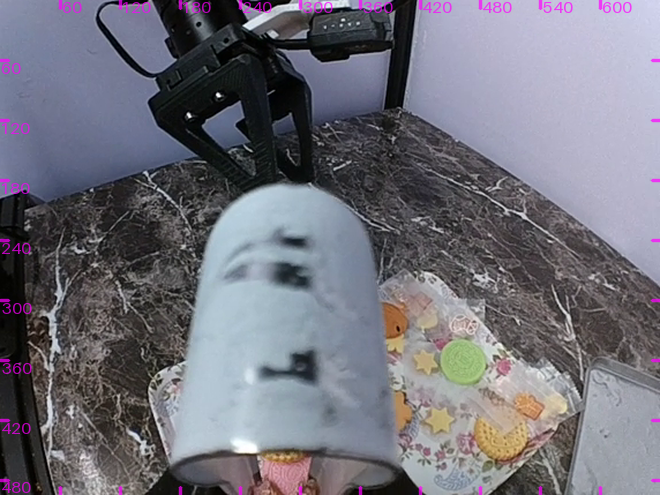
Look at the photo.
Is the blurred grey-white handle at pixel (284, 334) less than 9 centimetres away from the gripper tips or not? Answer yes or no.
Yes
